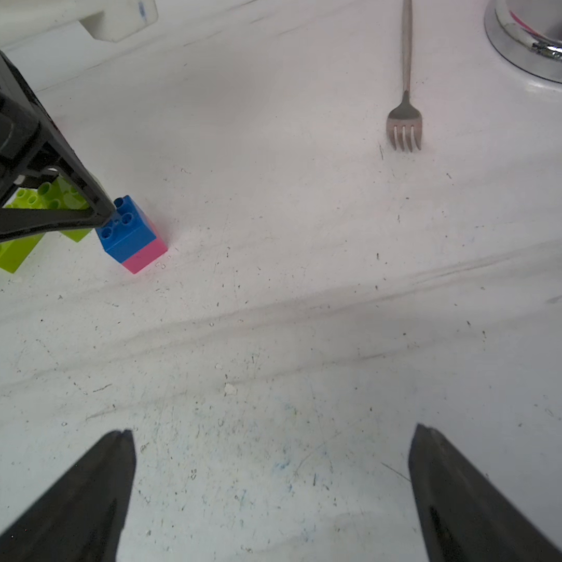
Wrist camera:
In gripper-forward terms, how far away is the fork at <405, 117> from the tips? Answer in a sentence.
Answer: The remaining forward travel before the fingers are even with the fork at <405, 117> is 23.9 centimeters.
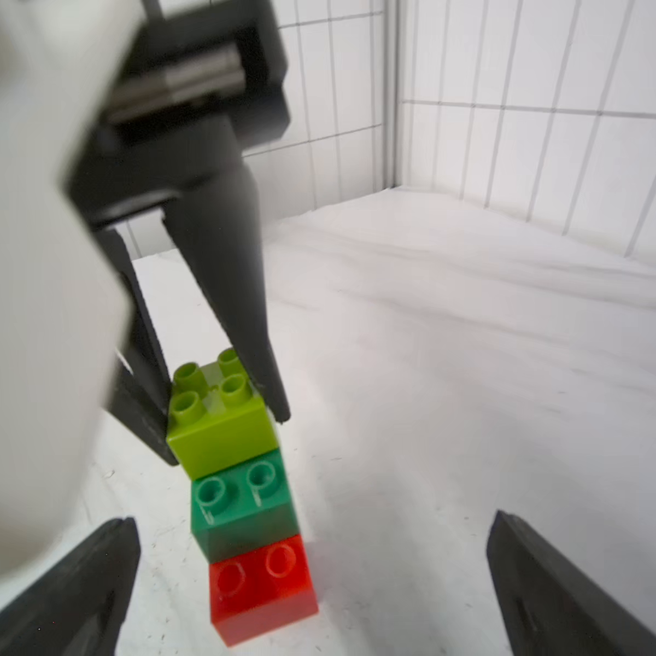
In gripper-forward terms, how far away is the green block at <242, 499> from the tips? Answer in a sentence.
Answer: The remaining forward travel before the fingers are even with the green block at <242, 499> is 2.3 centimeters.
